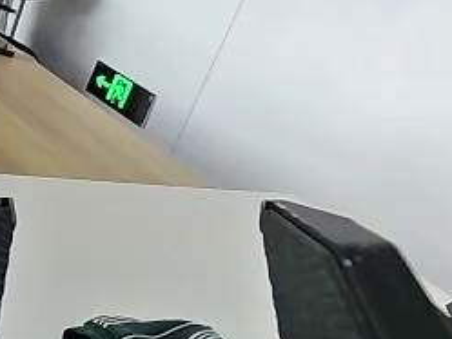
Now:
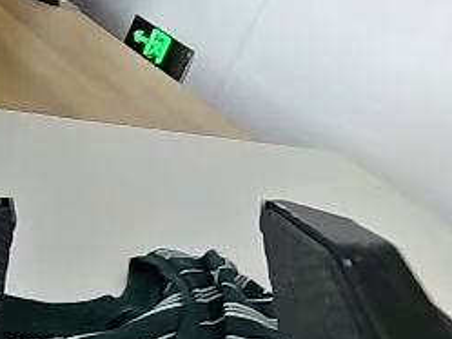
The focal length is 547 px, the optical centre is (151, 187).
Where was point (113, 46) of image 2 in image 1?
[70, 94]
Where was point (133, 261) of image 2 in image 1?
[67, 333]
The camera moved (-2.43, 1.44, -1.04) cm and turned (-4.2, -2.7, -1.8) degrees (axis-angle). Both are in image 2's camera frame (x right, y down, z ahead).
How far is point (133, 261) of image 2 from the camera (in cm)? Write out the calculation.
Match in image 1: (67, 333)
Lens distortion: small
Corrected for the turn = (67, 333) rotated by (4.2, 2.7, 1.8) degrees = (91, 288)
Disparity in x = 91 − 133 = -42 px
Pixels from centre = 91 − 151 = -60 px
Depth = (focal length × move right − pixels from centre × move ahead) / disparity = (547 × (-2.43) − (-60) × (-1.04)) / (-42) = (-1329.21 − 62.4) / (-42) = -1391.61 / (-42) = 33.1 cm
